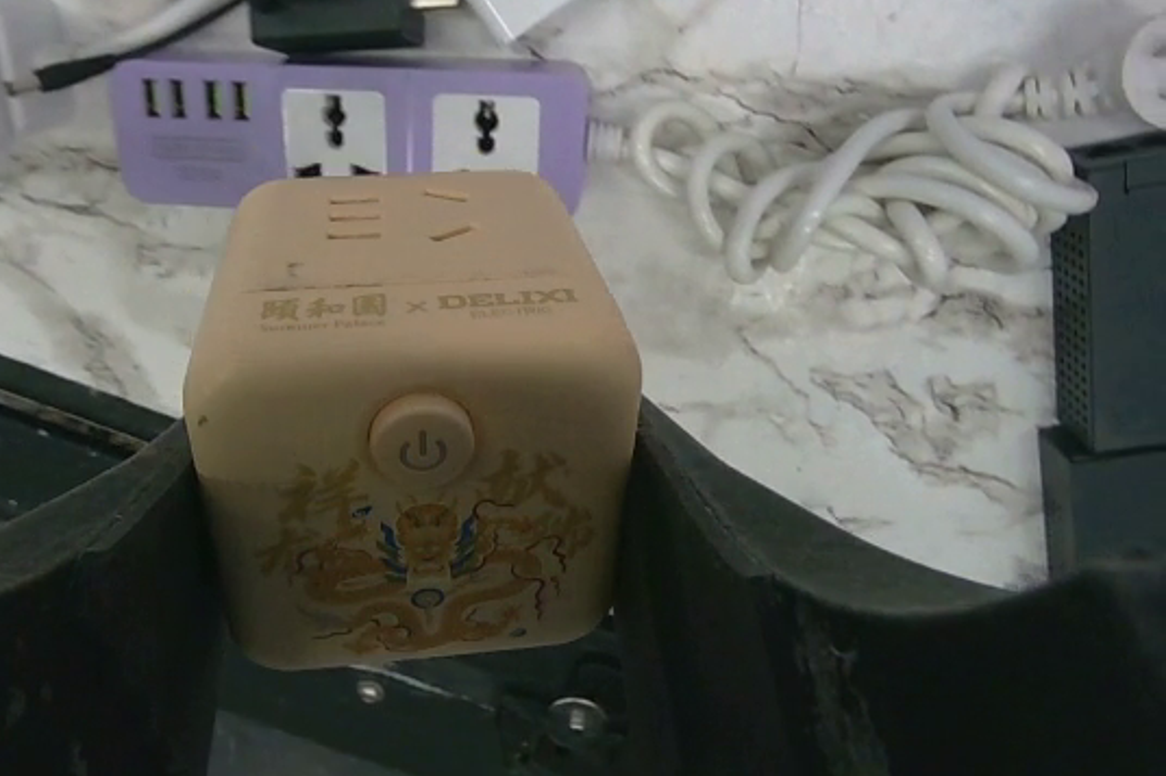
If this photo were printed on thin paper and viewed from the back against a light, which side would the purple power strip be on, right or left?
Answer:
right
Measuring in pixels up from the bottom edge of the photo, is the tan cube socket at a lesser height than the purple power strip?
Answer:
yes
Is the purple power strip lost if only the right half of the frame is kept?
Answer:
yes
